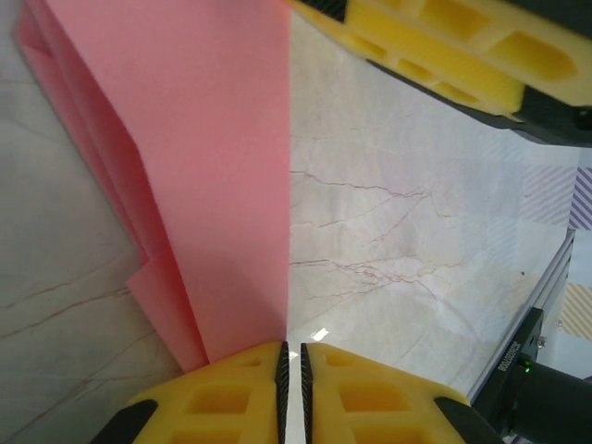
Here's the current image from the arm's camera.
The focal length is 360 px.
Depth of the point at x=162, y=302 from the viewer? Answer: approx. 7.1 cm
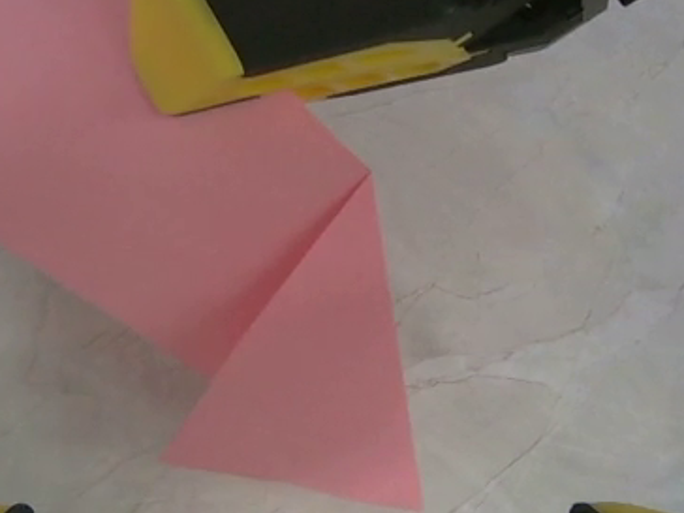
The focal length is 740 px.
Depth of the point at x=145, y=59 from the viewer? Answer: approx. 14.2 cm
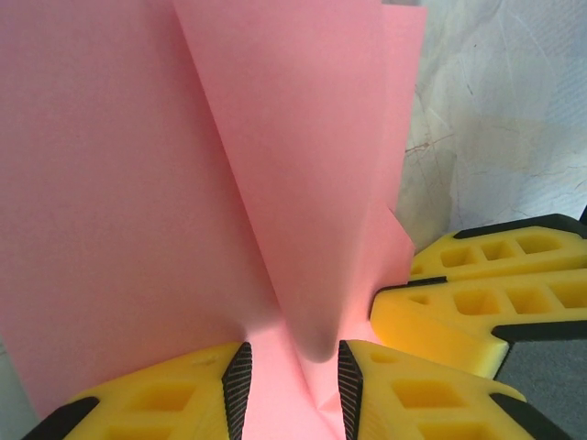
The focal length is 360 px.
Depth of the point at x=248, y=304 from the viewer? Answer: approx. 8.7 cm
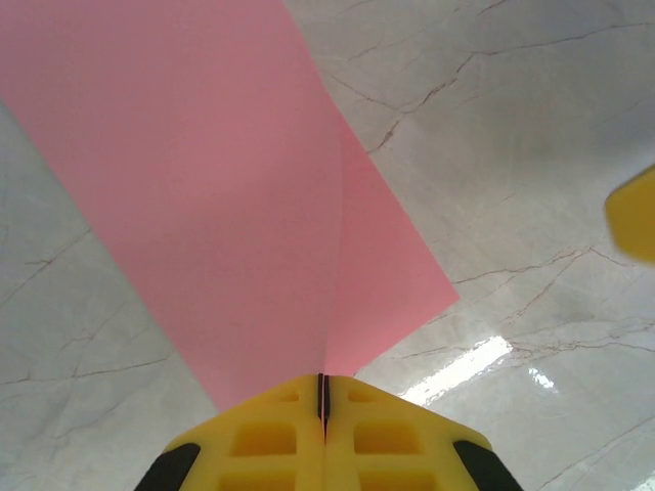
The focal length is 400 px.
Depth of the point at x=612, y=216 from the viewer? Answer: approx. 9.3 cm
